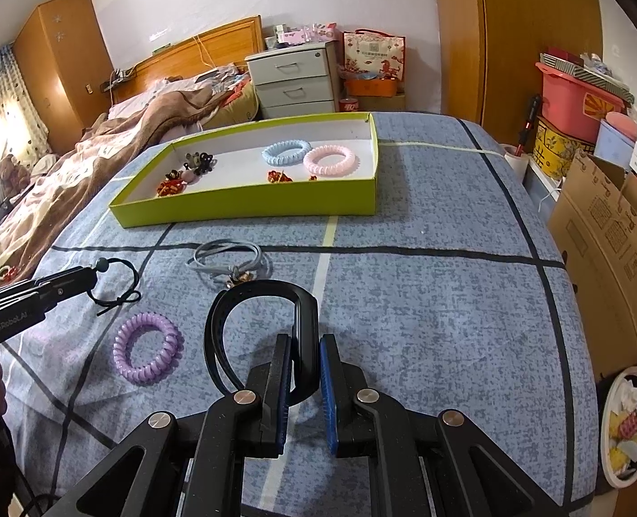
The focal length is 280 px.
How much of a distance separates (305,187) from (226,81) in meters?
1.512

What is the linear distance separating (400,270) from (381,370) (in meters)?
0.064

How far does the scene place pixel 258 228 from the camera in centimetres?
21.3

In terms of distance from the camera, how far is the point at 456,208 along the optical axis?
7.77 inches

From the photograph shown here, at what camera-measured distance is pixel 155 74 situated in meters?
1.459

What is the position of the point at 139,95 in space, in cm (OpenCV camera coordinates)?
(-126.3, -121.7, 143.0)

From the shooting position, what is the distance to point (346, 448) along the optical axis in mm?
62

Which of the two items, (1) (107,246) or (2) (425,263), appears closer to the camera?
(2) (425,263)

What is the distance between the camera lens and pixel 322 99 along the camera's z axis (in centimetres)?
119.9

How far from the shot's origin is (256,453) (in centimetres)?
5.9

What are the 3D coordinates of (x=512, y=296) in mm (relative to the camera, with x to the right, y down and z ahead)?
(120, 21, 139)

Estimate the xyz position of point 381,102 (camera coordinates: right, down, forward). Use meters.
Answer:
(0.362, -0.876, 1.350)

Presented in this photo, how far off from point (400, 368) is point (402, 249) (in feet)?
0.262

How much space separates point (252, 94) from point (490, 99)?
3.520ft

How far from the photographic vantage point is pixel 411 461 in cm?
4.9

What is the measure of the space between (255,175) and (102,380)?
0.759 ft

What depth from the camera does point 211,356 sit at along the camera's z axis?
0.115 m

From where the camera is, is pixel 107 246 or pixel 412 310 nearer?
pixel 412 310

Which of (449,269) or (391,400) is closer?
(391,400)

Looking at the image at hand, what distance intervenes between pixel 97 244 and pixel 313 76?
1.219 metres

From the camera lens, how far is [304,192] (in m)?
0.198

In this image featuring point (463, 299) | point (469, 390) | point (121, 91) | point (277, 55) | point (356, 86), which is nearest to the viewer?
point (469, 390)

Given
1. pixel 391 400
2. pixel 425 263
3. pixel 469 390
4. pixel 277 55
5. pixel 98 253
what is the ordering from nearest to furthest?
pixel 391 400 < pixel 469 390 < pixel 425 263 < pixel 98 253 < pixel 277 55
